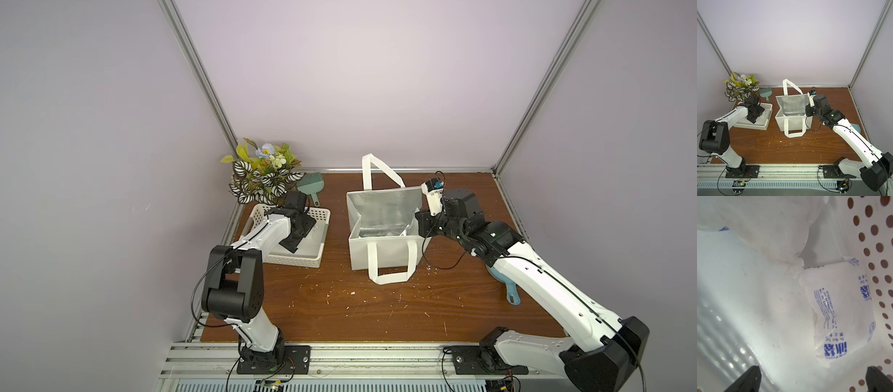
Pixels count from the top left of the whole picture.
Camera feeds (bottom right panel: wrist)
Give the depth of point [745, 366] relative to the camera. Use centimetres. 13 cm
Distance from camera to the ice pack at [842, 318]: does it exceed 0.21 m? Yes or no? no
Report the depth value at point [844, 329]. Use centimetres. 11 cm
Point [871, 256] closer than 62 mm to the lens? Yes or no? no
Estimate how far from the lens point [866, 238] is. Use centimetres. 11 cm
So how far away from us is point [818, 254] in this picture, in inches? 5 in
